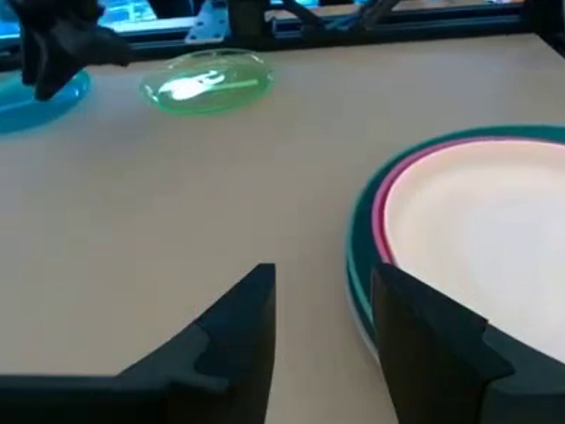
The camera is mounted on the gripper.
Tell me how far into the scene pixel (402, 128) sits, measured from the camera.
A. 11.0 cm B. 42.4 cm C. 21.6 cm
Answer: B.
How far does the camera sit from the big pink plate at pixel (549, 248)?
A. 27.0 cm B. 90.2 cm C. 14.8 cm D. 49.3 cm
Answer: A.
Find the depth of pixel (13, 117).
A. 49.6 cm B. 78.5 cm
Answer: A.
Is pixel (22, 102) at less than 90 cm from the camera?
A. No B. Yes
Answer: B.
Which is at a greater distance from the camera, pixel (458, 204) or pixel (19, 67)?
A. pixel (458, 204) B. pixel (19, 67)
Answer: B.
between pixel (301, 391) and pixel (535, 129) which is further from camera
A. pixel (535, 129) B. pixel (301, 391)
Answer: A.
